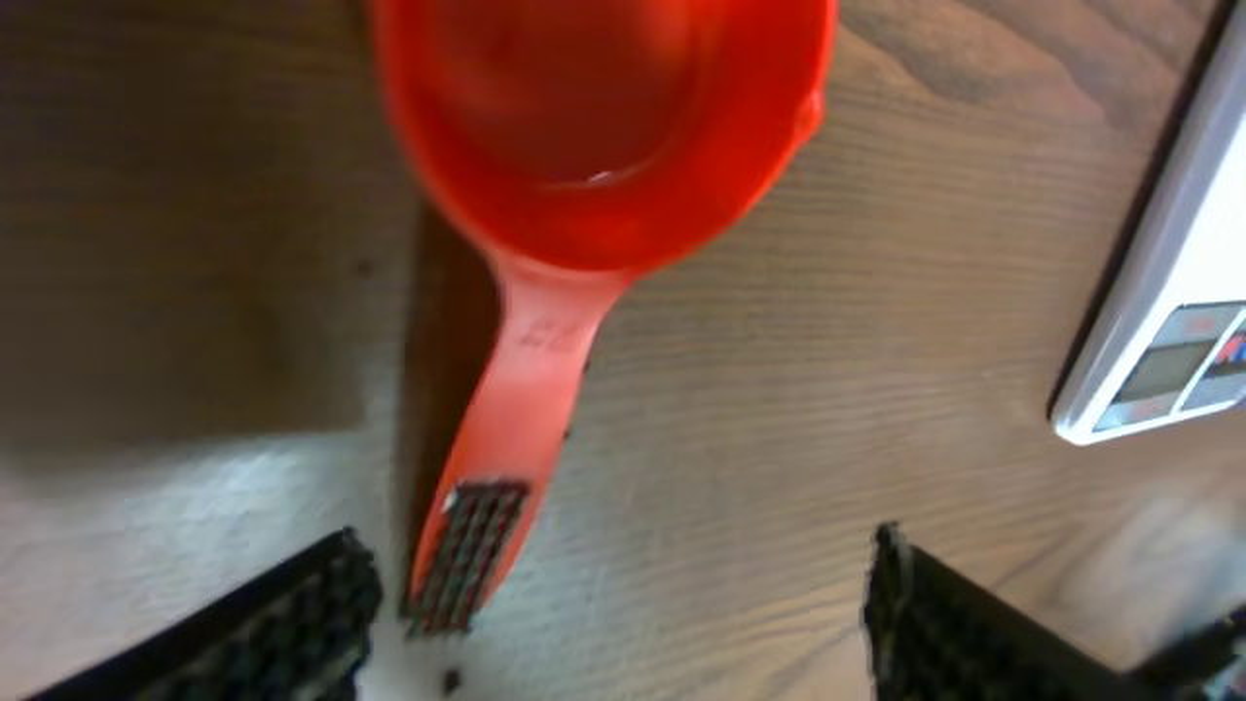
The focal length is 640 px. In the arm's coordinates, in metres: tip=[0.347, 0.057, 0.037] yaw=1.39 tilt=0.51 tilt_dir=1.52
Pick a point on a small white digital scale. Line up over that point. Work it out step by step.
Small white digital scale: at (1157, 376)
Spot straight below the gripper: (542, 469)
Error right in the image: about 0.251 m
Error up in the image: about -0.031 m (as if seen from straight overhead; perspective puts the point's pixel above the landing spot)
Image right, in the arm's axes = (cos(yaw), sin(yaw)) = (cos(1.39), sin(1.39)) = (0.180, 0.984)
Image up, in the arm's axes = (-sin(yaw), cos(yaw)) = (-0.984, 0.180)
Move = error right * image right + error up * image up = 0.251 * (0.180, 0.984) + (-0.031) * (-0.984, 0.180) = (0.076, 0.241) m
New position = tip + move = (0.347, 0.057) + (0.076, 0.241) = (0.423, 0.298) m
Length of the move = sqrt(0.076^2 + 0.241^2) = 0.253 m
Lined up before the move (within 0.02 m)? 0.253 >= 0.02, so no
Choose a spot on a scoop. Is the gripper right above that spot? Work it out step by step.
Scoop: at (604, 117)
Spot straight below the gripper: (542, 469)
Error right in the image: about 0.018 m
Error up in the image: about 0.063 m
Image right, in the arm's axes = (cos(yaw), sin(yaw)) = (cos(1.39), sin(1.39)) = (0.180, 0.984)
Image up, in the arm's axes = (-sin(yaw), cos(yaw)) = (-0.984, 0.180)
Move = error right * image right + error up * image up = 0.018 * (0.180, 0.984) + 0.063 * (-0.984, 0.180) = (-0.059, 0.029) m
New position = tip + move = (0.347, 0.057) + (-0.059, 0.029) = (0.288, 0.086) m
Length of the move = sqrt((-0.059)^2 + 0.029^2) = 0.066 m
Lined up (within 0.02 m)? 0.066 >= 0.02, so no
